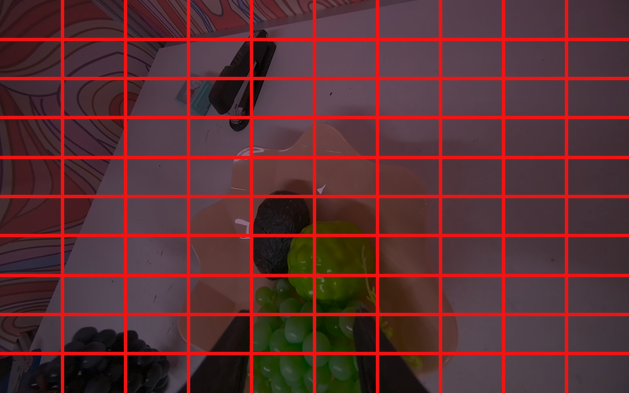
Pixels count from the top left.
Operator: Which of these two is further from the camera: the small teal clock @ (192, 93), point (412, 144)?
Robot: the small teal clock @ (192, 93)
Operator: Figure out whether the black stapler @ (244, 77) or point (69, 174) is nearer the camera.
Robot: the black stapler @ (244, 77)
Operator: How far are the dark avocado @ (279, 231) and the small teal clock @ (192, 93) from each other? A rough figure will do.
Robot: 33 centimetres
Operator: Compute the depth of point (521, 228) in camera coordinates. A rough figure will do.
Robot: 18 centimetres
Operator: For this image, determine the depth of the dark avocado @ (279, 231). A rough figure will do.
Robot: 21 centimetres
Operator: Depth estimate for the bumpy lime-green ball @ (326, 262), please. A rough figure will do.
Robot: 16 centimetres
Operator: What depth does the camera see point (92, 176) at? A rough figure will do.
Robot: 55 centimetres
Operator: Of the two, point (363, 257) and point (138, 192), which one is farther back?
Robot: point (138, 192)
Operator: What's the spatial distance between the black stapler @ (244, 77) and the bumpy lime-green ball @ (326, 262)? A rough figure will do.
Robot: 30 centimetres
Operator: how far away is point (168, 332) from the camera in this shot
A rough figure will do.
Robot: 31 centimetres
